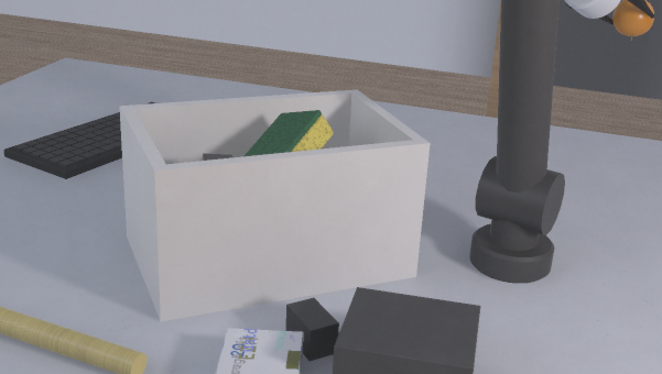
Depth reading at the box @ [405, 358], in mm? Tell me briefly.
721 millimetres from the camera.
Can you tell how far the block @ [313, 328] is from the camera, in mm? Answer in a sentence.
That's 813 millimetres.
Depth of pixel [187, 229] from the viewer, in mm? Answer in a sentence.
The depth is 847 millimetres.
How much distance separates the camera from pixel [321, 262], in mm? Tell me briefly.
Maybe 925 millimetres.
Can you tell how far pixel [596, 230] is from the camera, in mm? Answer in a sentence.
The camera is 1124 millimetres from pixel [596, 230].
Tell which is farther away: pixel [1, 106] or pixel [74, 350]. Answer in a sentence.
Pixel [1, 106] sits farther back.
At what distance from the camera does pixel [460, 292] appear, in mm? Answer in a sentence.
Its depth is about 958 millimetres.
